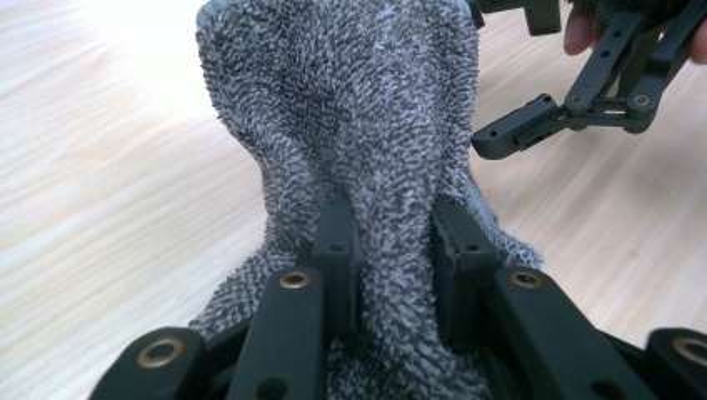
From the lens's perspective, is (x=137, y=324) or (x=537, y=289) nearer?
(x=537, y=289)

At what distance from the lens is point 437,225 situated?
77 millimetres

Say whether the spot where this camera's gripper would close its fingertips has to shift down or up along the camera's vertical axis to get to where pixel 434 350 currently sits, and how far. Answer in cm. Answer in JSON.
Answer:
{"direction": "down", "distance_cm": 2.2}

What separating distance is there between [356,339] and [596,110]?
156mm

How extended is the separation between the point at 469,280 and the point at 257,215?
0.16 m

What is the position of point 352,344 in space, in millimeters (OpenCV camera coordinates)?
(0, 31, 78)

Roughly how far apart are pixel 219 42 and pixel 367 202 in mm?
57

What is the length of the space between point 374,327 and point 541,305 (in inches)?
1.22

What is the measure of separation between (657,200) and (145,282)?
1.069 ft

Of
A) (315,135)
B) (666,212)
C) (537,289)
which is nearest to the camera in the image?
(537,289)

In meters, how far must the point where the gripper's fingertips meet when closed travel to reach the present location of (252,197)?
0.13

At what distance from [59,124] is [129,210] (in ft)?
0.28

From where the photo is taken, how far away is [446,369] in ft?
0.22

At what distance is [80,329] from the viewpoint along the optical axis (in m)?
0.17

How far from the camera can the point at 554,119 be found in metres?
0.17

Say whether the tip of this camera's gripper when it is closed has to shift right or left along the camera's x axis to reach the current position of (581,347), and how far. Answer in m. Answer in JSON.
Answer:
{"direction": "right", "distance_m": 0.021}

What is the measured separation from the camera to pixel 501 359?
63mm

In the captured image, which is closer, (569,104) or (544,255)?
(569,104)

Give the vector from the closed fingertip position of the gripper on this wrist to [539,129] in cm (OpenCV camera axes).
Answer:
(8.0, -4.2, 6.0)

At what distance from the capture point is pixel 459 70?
0.317 ft

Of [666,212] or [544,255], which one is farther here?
[666,212]

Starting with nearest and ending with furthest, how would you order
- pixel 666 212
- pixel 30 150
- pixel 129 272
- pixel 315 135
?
1. pixel 315 135
2. pixel 129 272
3. pixel 30 150
4. pixel 666 212

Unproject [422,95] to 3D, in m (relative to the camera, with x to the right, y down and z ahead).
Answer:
(0.016, -0.025, 0.085)

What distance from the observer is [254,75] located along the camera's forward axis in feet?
0.31

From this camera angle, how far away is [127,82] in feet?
0.82

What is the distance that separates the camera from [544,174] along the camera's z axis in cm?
24.9

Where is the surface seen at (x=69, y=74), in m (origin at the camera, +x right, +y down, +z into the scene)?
(-0.197, -0.087, 0.248)
